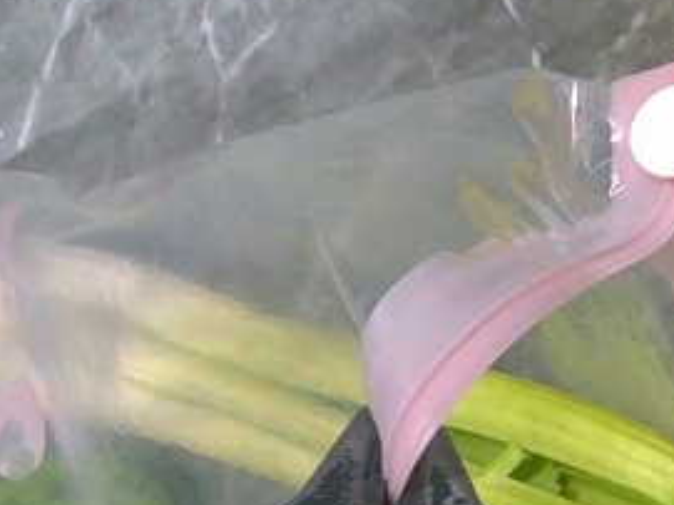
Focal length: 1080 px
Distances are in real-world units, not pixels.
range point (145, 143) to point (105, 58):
0.04 metres
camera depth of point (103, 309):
0.37 metres
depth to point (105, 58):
0.43 metres
